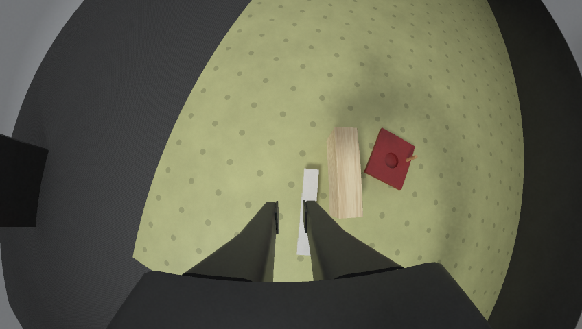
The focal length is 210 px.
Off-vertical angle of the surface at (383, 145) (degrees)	90
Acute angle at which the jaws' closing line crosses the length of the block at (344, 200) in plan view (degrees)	89
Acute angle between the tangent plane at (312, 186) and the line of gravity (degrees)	90
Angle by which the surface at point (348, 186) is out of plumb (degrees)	90
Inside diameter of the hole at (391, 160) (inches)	1
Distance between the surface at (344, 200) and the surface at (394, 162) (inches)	5
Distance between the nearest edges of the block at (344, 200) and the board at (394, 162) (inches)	1
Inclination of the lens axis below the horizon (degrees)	80
